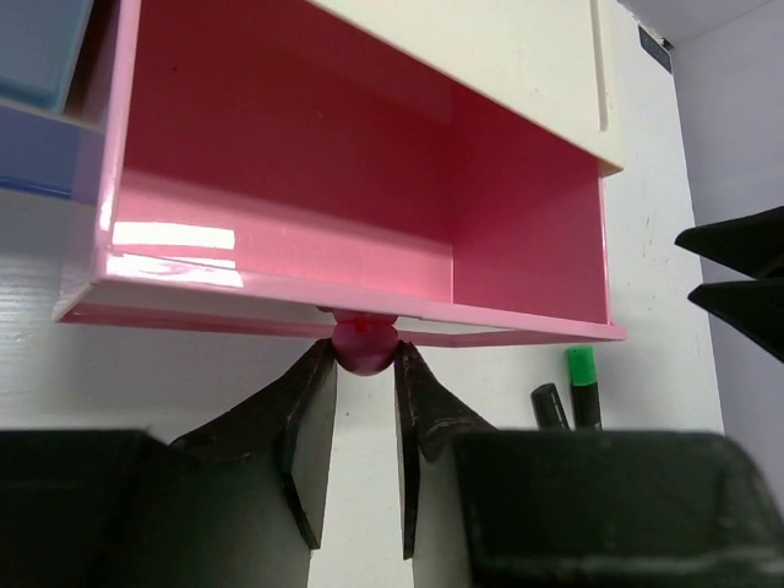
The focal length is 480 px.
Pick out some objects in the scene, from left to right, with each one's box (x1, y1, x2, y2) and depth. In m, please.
- blue plastic container: [0, 107, 80, 200]; 0.147 m
- green and black marker: [566, 347, 601, 430]; 0.408 m

